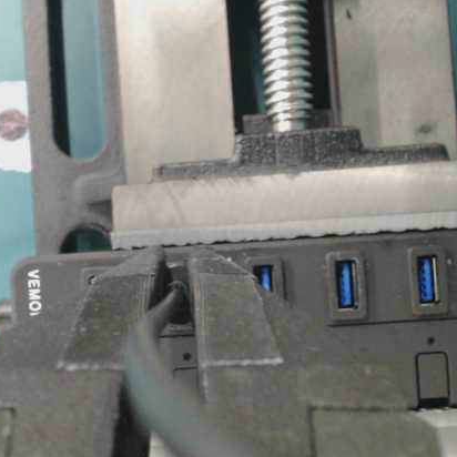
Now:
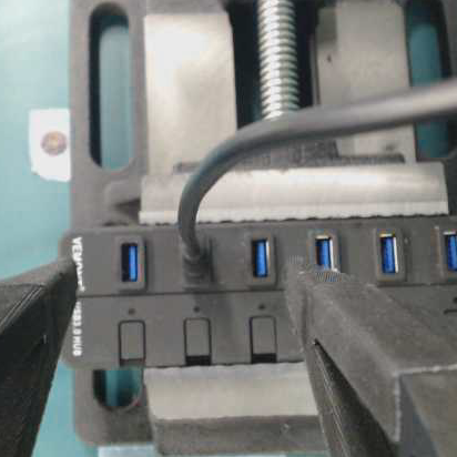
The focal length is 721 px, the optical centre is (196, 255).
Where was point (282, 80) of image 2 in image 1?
[289, 50]
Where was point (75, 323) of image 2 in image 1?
hidden
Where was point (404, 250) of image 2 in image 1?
[447, 273]
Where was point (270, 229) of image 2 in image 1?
[276, 250]
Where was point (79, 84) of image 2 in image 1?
[37, 51]
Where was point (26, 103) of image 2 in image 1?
out of view
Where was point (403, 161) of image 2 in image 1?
[446, 156]
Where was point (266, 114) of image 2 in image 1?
[270, 95]
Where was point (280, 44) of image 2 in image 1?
[286, 2]
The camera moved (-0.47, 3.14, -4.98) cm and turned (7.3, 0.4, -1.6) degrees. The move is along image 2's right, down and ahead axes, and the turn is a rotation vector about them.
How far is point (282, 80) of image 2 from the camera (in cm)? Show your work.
In image 1: (289, 50)
Lens distortion: small
With the camera's turn undone = (289, 50) rotated by (-7.3, -0.4, 1.6) degrees = (286, 149)
Parallax in y = 149 - 80 = 69 px
Pixels from centre = 149 - 255 = -106 px
Depth = (focal length · move down - pixels from centre · move ahead) / parallax = (721 · 3.14 - (-106) · (-4.98)) / 69 = (2263.94 - 527.88) / 69 = 1736.06 / 69 = 25.2 cm
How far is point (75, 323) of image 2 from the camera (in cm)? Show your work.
In image 1: hidden, so can't triangulate
Estimated depth ≈ 22.5 cm
